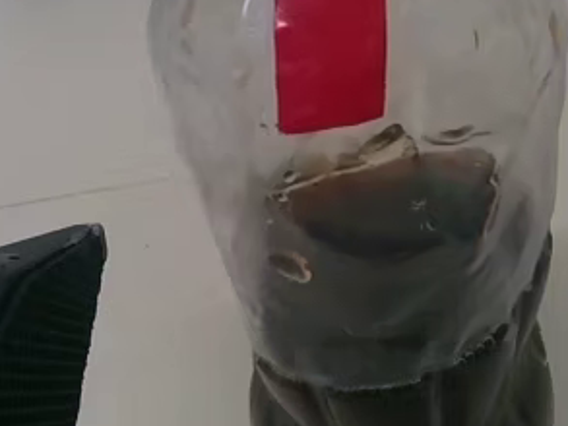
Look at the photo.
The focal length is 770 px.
depth to the drink located at x=394, y=368 = 11.3cm
point x=30, y=301 distance from lens = 7.6cm
point x=359, y=415 range from camera = 12.0cm
true distance point x=30, y=301 to point x=43, y=260 = 0.8cm
closest between point x=99, y=250 and point x=272, y=374 = Point x=99, y=250
depth diff point x=456, y=318 - point x=43, y=260 = 2.5cm
